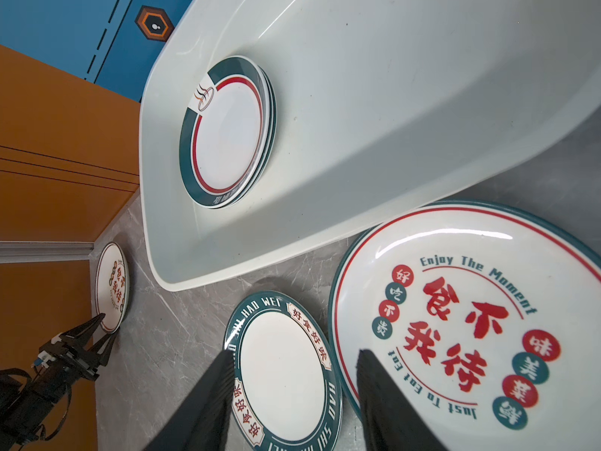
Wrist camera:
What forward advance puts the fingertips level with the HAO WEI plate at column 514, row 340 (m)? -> 0.059 m
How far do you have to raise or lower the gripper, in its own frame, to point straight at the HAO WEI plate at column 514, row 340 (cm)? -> 6.4 cm down
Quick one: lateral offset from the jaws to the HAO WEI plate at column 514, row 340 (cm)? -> 15.6 cm to the right
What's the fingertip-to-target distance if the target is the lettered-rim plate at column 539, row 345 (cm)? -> 18.4 cm
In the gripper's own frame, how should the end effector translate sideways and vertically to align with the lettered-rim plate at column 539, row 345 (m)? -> 0.166 m to the right; 0.060 m down
